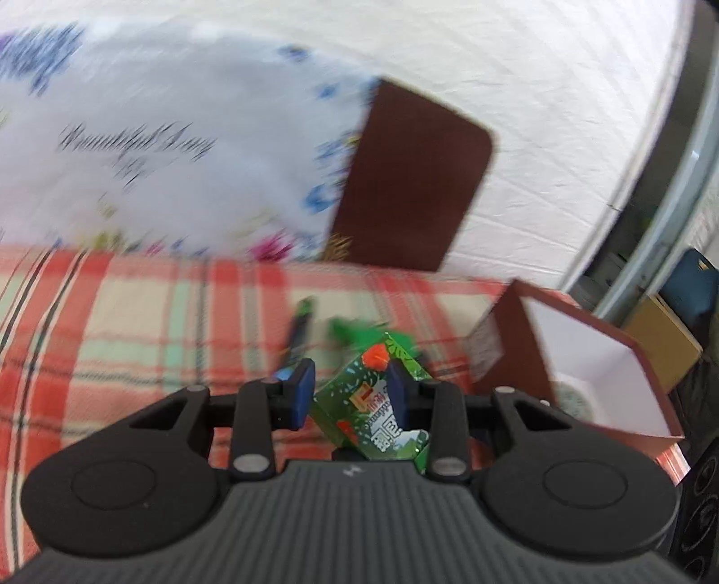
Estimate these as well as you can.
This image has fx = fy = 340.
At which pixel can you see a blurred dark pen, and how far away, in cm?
(x=299, y=332), 28.9 cm

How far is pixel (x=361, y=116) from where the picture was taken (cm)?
Around 31.1 cm.

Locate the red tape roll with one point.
I don't see a red tape roll.

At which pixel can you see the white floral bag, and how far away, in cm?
(x=157, y=148), 25.6 cm

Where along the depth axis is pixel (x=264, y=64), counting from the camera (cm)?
Approximately 24.7 cm.

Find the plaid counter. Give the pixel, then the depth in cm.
(x=135, y=323), 23.7 cm

